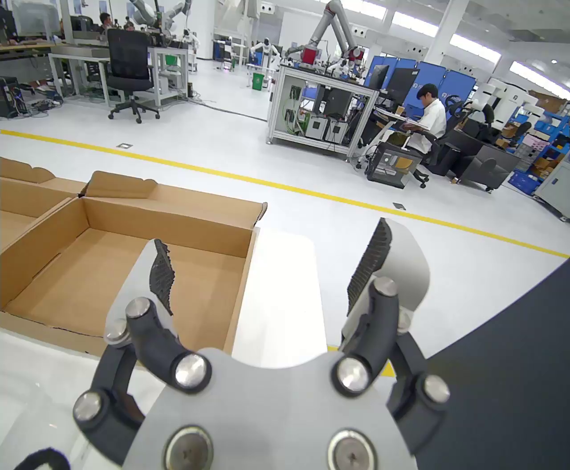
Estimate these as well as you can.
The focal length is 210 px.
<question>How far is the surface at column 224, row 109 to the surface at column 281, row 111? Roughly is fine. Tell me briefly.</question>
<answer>roughly 1.5 metres</answer>
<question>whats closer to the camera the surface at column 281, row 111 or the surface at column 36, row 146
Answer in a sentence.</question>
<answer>That's the surface at column 36, row 146.</answer>
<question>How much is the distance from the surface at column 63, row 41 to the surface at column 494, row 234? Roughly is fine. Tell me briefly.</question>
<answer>Roughly 6.5 metres in a straight line.</answer>
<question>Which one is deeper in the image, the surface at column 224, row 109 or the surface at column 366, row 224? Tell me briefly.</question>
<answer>The surface at column 224, row 109, by depth.</answer>
